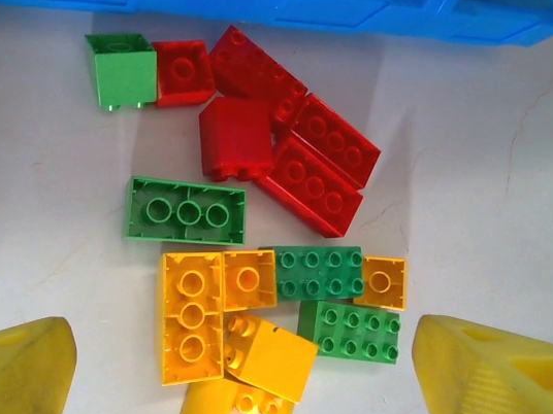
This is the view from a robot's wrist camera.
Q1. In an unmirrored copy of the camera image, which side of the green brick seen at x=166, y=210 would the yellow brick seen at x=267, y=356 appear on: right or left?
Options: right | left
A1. right

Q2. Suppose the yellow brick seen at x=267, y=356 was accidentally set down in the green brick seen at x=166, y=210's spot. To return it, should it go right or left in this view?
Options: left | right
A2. right

